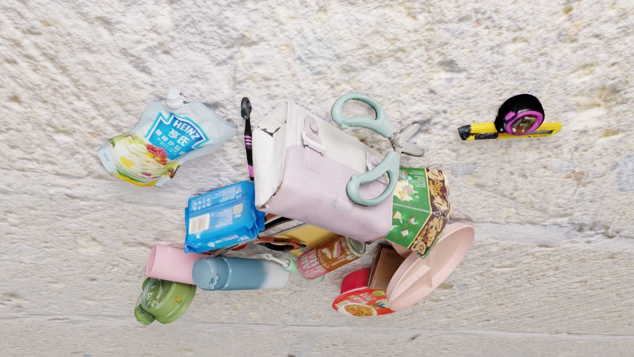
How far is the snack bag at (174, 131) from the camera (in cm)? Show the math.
Opposite edges: (117, 177), (202, 103)
Real size across the view: about 15.6 cm
Size in pixels = sqrt((202 - 117)^2 + (177 - 103)^2) = 113 px
Focal length: about 450 px
Depth = focal length * real size / size in pixels = 450 * 15.6 / 113 = 62.1 cm
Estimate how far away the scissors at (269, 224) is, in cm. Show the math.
Opposite edges: (206, 252), (302, 244)
Real size across the view: about 17.8 cm
Size in pixels = sqrt((302 - 206)^2 + (252 - 244)^2) = 96 px
Depth = focal length * real size / size in pixels = 450 * 17.8 / 96 = 83.4 cm
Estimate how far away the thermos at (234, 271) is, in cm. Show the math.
Opposite edges: (192, 273), (289, 273)
Real size across the view: about 19.1 cm
Size in pixels = 289 - 192 = 97 px
Depth = focal length * real size / size in pixels = 450 * 19.1 / 97 = 88.6 cm
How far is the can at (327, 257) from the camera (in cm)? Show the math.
Opposite edges: (300, 274), (365, 243)
Real size across the view: about 14.2 cm
Size in pixels = sqrt((365 - 300)^2 + (274 - 243)^2) = 72 px
Depth = focal length * real size / size in pixels = 450 * 14.2 / 72 = 88.8 cm
